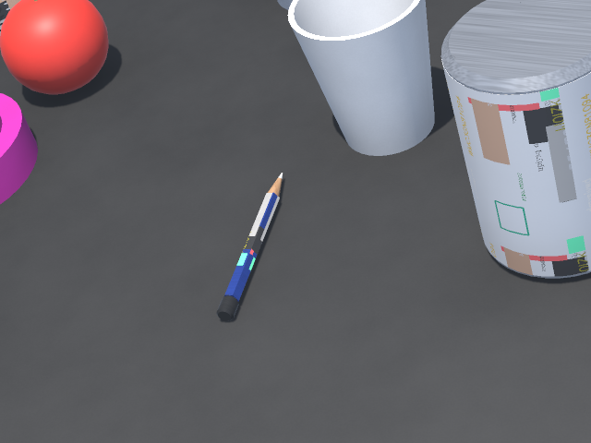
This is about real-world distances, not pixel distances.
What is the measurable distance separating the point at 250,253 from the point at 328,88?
93 millimetres

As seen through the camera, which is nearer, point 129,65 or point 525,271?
point 525,271

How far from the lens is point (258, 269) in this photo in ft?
2.176

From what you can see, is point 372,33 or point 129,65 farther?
point 129,65

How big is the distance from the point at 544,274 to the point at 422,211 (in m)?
0.084

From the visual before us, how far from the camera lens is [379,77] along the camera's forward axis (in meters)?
0.665

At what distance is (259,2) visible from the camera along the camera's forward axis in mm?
856

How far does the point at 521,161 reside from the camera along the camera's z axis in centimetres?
56.1

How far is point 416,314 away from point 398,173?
102 mm

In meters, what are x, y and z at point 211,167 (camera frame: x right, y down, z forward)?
(-0.045, -0.029, 0.736)

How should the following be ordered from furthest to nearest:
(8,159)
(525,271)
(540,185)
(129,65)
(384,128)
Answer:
(129,65) > (8,159) > (384,128) > (525,271) > (540,185)

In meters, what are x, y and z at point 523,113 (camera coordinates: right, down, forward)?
(0.090, -0.043, 0.544)

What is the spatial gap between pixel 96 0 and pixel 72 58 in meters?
0.127

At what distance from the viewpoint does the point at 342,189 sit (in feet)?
2.273

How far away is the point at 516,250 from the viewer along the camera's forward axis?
0.599 m

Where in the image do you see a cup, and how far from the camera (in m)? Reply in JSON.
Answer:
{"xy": [370, 68], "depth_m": 0.661}

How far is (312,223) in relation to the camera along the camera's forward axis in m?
0.678

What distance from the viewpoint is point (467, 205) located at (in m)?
0.658
